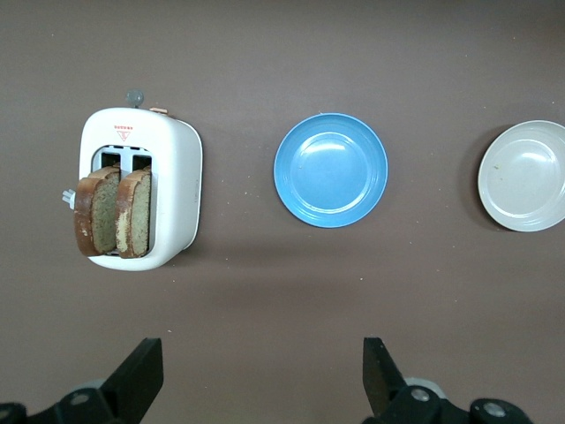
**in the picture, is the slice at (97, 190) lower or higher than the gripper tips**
Higher

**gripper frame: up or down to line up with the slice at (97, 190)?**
Up

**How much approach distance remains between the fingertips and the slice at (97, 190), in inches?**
9.6 inches

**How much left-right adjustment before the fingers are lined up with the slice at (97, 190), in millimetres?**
Left: 212 millimetres

